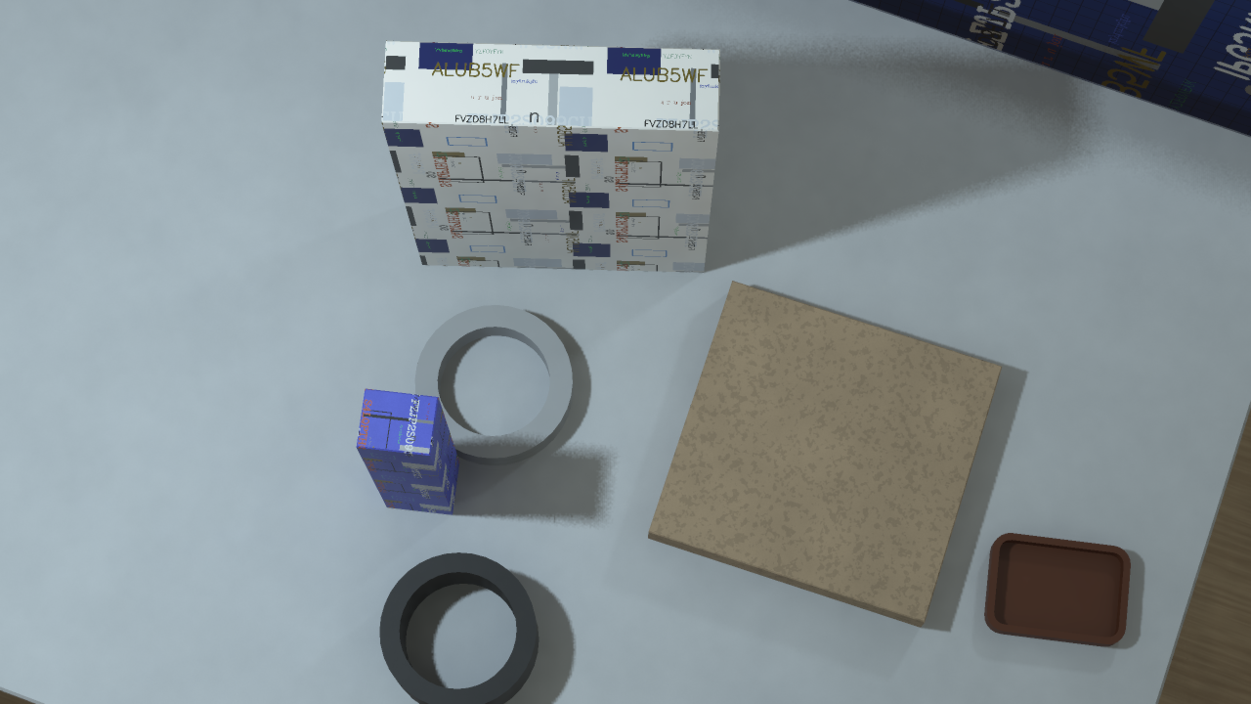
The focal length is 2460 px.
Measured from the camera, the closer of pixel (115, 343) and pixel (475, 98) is pixel (475, 98).
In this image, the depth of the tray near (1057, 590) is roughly 1.64 meters.
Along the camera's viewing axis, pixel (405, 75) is 1.43 meters out.
